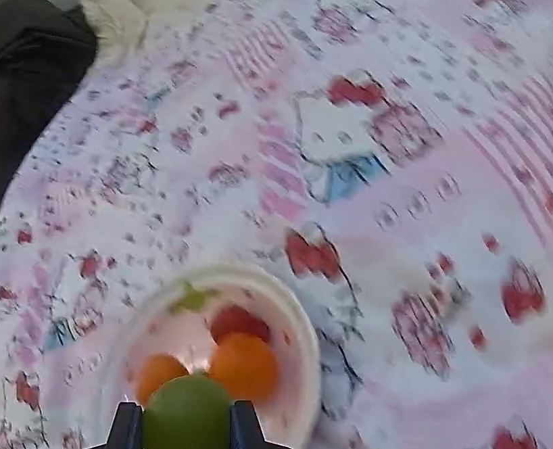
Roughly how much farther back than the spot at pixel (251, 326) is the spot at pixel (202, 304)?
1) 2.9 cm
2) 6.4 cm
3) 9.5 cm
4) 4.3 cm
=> 4
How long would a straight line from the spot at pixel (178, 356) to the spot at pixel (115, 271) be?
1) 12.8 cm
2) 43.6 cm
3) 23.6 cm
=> 1
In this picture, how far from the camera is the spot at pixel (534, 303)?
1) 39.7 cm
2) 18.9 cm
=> 2
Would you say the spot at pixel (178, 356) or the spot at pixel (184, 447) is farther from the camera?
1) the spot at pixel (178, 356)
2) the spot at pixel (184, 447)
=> 1
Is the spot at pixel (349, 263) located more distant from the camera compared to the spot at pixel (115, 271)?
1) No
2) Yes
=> 1
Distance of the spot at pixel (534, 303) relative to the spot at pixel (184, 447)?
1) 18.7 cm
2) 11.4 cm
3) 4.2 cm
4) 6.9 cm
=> 1
